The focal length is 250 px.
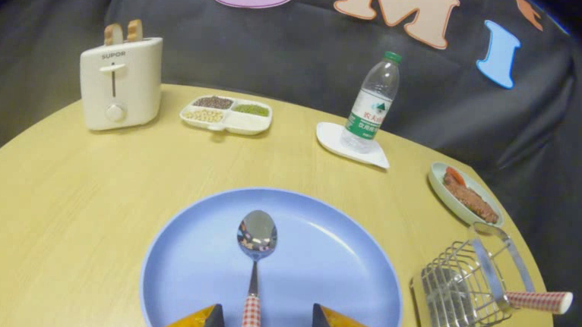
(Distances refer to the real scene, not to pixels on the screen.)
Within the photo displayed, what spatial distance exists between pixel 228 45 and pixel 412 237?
720 mm

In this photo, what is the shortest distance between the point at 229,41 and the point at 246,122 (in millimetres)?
424

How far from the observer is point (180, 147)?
0.33m

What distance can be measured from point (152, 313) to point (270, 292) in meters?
0.09

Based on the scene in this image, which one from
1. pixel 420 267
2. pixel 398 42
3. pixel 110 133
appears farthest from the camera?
pixel 398 42

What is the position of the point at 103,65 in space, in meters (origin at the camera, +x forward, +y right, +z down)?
(0.251, -0.253, -0.181)

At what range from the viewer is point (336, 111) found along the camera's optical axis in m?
0.74

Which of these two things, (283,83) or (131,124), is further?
(283,83)

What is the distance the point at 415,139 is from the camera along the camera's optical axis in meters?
0.75

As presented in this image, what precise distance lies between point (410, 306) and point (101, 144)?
0.46 m

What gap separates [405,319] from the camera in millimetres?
166

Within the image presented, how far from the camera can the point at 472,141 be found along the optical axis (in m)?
0.70

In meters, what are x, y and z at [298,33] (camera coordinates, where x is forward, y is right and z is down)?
(0.622, 0.028, -0.437)

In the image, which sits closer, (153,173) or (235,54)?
(153,173)

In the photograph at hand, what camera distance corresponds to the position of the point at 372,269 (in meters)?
0.19

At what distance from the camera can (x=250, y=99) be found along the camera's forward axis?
0.60 meters

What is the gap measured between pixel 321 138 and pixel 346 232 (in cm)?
27.5

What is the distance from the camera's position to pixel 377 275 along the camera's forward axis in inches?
7.27

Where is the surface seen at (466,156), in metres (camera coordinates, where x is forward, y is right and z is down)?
(0.733, 0.624, -0.067)

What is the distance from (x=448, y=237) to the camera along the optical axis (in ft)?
1.02

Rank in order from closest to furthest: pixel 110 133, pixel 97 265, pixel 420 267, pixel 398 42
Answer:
pixel 97 265, pixel 420 267, pixel 110 133, pixel 398 42

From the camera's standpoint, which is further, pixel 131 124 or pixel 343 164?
pixel 343 164

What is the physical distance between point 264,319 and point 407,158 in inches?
20.76
